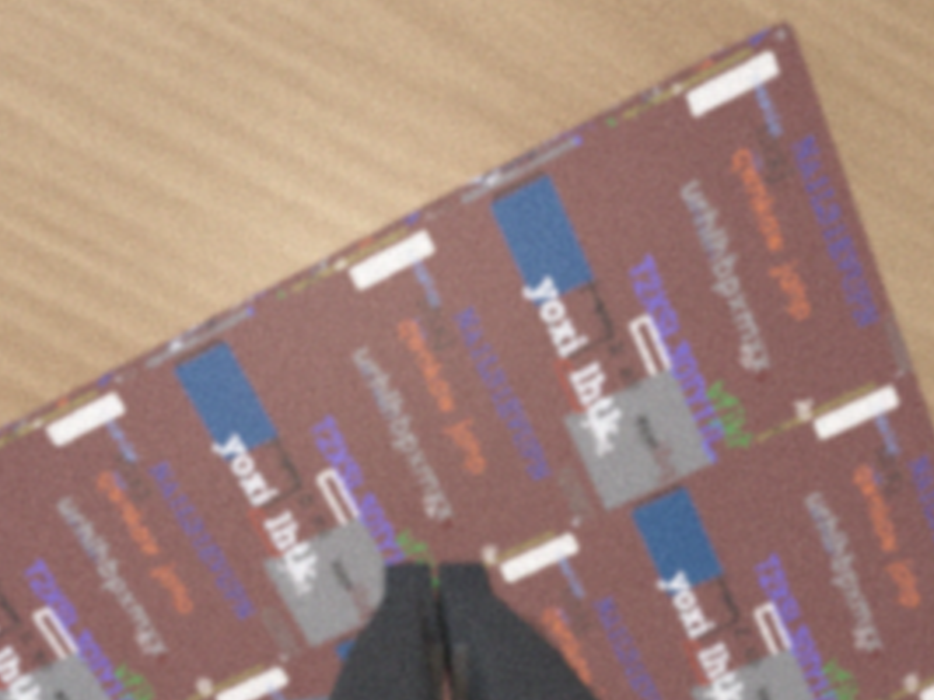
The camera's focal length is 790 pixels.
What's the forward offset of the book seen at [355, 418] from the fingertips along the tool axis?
1.1 cm

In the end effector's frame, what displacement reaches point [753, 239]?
5.2 cm to the right / 5.8 cm up / 1.3 cm forward

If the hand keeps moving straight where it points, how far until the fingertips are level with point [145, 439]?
1.1 cm

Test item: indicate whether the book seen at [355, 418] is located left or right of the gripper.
Left

